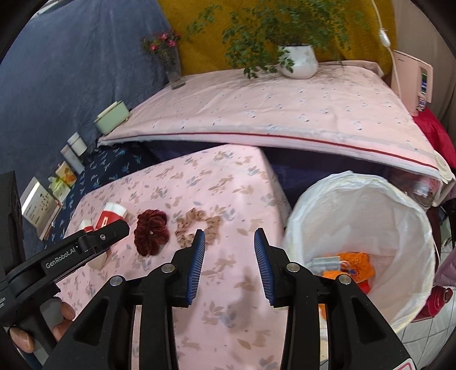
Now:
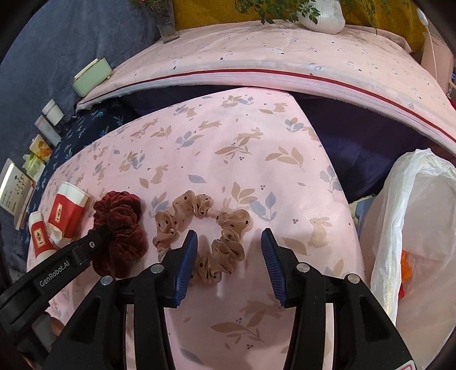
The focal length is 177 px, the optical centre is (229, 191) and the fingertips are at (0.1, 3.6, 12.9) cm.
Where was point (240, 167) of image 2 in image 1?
[220, 197]
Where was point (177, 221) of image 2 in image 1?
[187, 222]
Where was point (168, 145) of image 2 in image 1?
[182, 184]
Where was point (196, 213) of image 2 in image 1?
[197, 218]
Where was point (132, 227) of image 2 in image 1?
[162, 227]
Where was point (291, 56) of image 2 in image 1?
[259, 118]
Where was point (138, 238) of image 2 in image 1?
[165, 232]
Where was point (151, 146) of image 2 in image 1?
[171, 184]
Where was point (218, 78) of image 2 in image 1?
[212, 138]
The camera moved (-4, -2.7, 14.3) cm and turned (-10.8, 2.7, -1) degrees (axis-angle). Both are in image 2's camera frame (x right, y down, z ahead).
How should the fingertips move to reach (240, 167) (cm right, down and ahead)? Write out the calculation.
Match in image 1: (220, 197)
Lens distortion: small
Without the rotation = (220, 197) rotated by (10.8, -2.7, 1) degrees = (212, 163)
Disparity in x = 212 - 240 = -28 px
Pixels from centre = 212 - 229 = -17 px
Depth = (focal length * move right - pixels from centre * move ahead) / disparity = (177 * (-4) - (-17) * 14.3) / (-28) = (-708 - (-243.1)) / (-28) = -464.9 / (-28) = 16.6 cm
Right of the camera = (x - centre x) * depth / focal length = (240 - 229) * 16.6 / 177 = 1.0 cm
Down from the camera = (y - centre y) * depth / focal length = (167 - 191) * 16.6 / 177 = -2.3 cm
Offset = (right, down, depth) - fingertips = (1.0, -2.3, 16.6) - (0.1, 3.6, 12.9) = (0.9, -5.9, 3.7) cm
If I closed now, would that point be between the fingertips? no
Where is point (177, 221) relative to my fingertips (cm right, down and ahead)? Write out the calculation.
Match in image 1: (187, 222)
Lens distortion: small
Without the rotation = (187, 222) rotated by (10.8, -2.7, 1) degrees = (179, 188)
Disparity in y = 188 - 221 = -33 px
Pixels from centre = 188 - 191 = -3 px
Depth = (focal length * move down - pixels from centre * move ahead) / disparity = (177 * (-2.7) - (-3) * 14.3) / (-33) = (-477.9 - (-42.9)) / (-33) = -435 / (-33) = 13.2 cm
Right of the camera = (x - centre x) * depth / focal length = (177 - 229) * 13.2 / 177 = -3.9 cm
Down from the camera = (y - centre y) * depth / focal length = (221 - 191) * 13.2 / 177 = 2.2 cm
Offset = (right, down, depth) - fingertips = (-3.9, 2.2, 13.2) - (0.1, 3.6, 12.9) = (-4.0, -1.4, 0.3) cm
If I closed now, would that point be between the fingertips? maybe
